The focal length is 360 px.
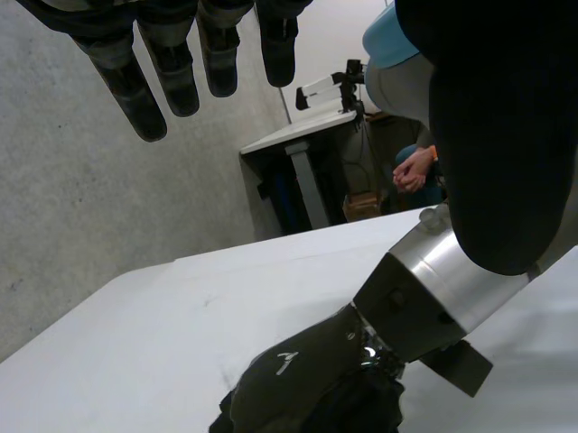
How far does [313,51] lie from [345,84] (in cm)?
78.0

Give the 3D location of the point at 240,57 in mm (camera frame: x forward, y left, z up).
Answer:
(2048, 285, 943)

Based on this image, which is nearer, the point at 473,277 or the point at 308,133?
the point at 473,277

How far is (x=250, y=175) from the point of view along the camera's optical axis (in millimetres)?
1840

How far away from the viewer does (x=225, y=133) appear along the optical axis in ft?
5.467

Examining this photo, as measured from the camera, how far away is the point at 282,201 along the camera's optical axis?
2003 millimetres

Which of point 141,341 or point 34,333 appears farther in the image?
point 34,333

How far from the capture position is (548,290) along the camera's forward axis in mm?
355

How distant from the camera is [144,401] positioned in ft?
1.283

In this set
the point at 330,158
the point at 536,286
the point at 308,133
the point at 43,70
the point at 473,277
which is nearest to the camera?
the point at 473,277

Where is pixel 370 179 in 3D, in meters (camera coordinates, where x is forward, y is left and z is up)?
(2.407, -0.548, 0.275)

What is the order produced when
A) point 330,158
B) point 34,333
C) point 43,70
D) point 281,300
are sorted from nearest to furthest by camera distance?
point 281,300 → point 34,333 → point 43,70 → point 330,158

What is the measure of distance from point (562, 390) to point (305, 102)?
1854 millimetres

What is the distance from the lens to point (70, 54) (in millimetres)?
912

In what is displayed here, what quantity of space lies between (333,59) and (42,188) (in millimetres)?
2136

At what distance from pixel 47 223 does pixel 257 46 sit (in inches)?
80.86

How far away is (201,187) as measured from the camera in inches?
54.11

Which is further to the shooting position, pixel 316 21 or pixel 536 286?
pixel 316 21

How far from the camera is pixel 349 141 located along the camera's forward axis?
236.4 cm

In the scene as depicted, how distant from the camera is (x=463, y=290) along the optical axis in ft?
0.632

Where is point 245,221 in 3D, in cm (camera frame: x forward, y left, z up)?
(167.3, 21.0, -0.9)

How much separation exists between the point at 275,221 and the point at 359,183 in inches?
29.26

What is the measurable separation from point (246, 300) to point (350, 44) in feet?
7.558
